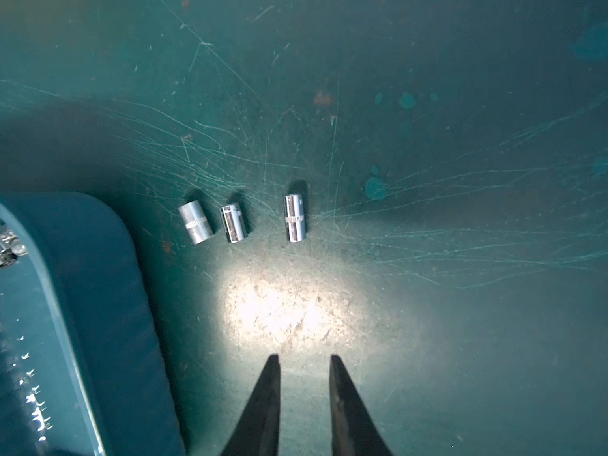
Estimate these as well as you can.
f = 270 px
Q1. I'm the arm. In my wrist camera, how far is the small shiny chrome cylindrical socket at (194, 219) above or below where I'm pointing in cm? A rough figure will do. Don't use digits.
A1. Up two centimetres

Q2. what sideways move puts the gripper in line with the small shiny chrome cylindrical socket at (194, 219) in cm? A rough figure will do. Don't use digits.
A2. Left six centimetres

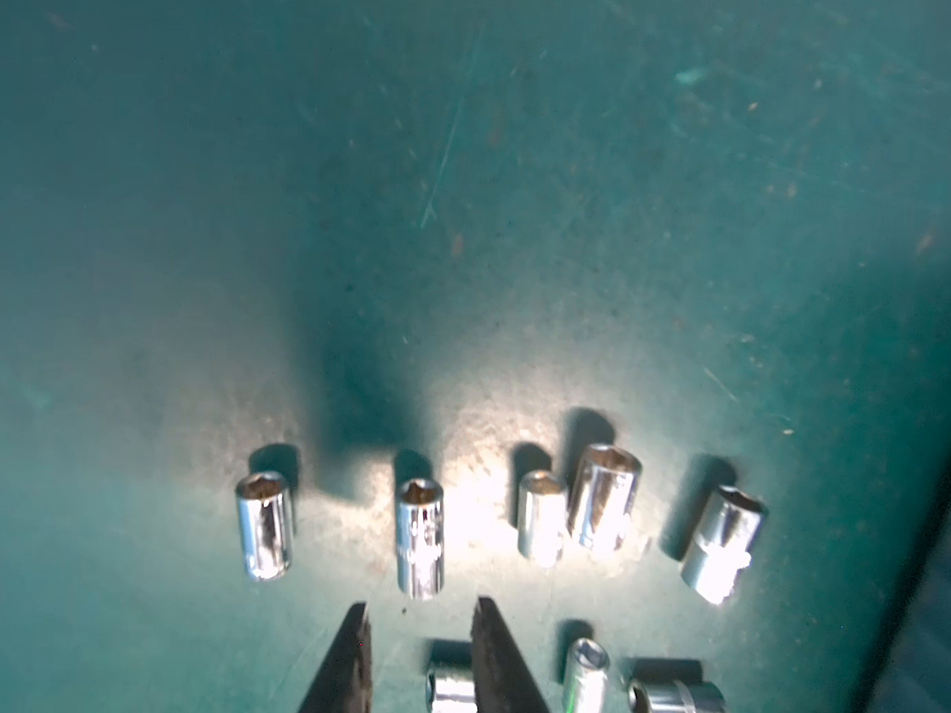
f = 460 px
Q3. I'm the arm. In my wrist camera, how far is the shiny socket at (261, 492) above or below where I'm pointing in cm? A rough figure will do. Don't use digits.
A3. Up one centimetre

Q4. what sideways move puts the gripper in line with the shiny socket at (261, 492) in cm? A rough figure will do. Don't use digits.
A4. Left four centimetres

